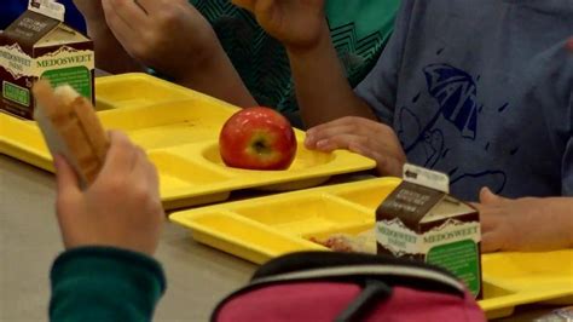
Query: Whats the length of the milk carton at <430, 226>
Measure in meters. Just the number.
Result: 0.11
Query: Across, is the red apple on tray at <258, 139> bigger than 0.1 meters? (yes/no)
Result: No.
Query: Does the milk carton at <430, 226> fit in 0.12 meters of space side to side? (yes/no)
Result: Yes.
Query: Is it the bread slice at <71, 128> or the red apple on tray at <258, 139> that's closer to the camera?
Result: bread slice
